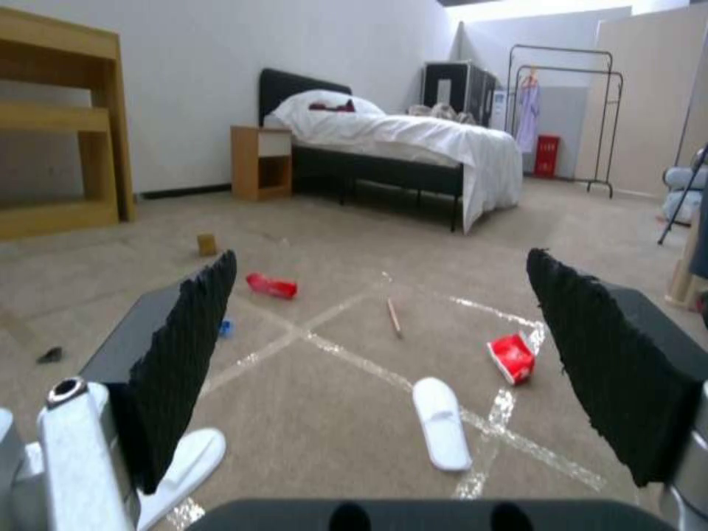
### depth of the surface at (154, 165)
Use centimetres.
Approximately 264cm.

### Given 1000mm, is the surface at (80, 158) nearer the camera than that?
No.

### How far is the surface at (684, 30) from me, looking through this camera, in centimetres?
Approximately 470cm.

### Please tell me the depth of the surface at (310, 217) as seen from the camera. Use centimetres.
Approximately 248cm.

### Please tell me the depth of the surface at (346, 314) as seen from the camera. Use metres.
Approximately 1.28m.

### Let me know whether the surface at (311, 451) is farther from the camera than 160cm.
No.

